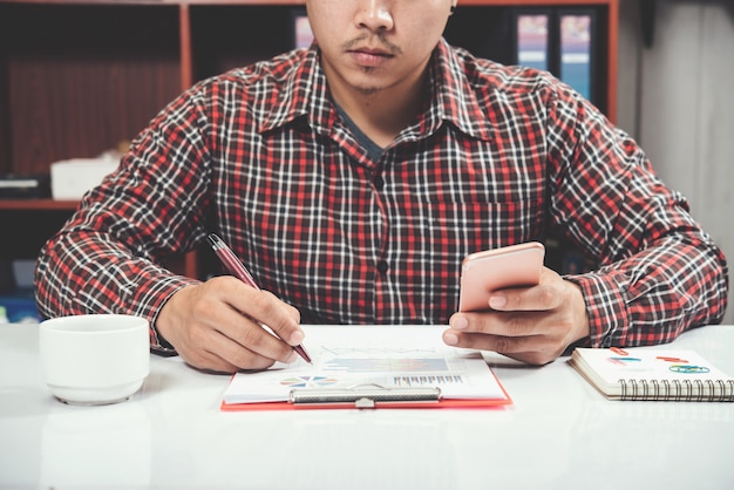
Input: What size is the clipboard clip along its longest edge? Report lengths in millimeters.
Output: about 114 millimeters
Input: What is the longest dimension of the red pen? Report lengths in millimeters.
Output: about 136 millimeters
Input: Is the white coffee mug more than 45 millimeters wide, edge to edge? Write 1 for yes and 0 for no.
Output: 1
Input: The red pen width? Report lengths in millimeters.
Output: about 11 millimeters
